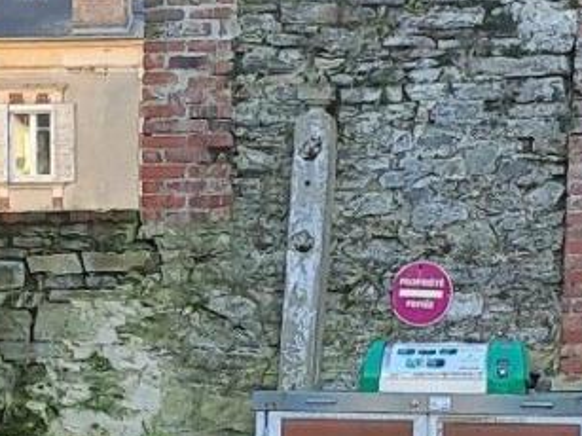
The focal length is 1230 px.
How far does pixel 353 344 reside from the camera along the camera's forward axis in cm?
574

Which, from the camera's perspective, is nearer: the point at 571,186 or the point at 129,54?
the point at 571,186

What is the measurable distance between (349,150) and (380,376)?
141cm

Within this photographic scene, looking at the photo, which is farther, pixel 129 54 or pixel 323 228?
pixel 129 54

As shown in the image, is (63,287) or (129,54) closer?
(63,287)

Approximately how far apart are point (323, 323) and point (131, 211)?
1.06 metres

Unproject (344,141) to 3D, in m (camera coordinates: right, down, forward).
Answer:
(0.24, -0.36, 5.77)

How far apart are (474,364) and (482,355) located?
6 centimetres

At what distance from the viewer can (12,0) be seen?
26768mm

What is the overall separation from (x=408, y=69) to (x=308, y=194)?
2.41 feet

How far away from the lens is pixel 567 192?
18.3 feet

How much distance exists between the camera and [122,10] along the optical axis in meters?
25.2

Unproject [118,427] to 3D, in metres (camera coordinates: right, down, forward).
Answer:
(-0.83, 1.01, 5.86)

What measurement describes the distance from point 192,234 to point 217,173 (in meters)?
0.31

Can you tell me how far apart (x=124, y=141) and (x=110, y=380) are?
2025 centimetres

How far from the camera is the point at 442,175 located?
18.7 ft

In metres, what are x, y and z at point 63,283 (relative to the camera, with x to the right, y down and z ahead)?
(-1.11, 0.32, 5.91)

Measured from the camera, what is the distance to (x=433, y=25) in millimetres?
5696

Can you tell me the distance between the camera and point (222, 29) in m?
5.82

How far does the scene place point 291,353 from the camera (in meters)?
5.67

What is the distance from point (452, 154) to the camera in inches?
224
